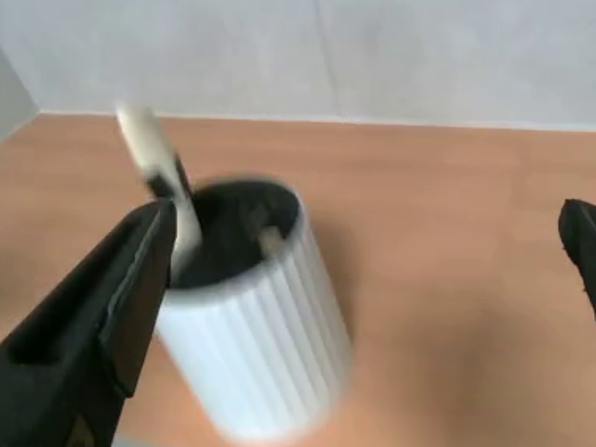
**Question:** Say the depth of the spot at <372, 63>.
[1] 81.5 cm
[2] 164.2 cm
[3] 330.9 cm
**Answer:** 1

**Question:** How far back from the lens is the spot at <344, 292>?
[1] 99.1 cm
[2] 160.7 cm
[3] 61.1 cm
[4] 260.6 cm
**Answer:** 3

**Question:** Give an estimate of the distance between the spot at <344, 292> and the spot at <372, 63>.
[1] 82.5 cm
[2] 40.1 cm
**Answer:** 2

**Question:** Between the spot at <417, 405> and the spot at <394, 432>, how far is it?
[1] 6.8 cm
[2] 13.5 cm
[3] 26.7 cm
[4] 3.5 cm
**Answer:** 4

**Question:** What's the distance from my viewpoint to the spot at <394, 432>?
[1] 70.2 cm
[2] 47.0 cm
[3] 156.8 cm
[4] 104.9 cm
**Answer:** 2

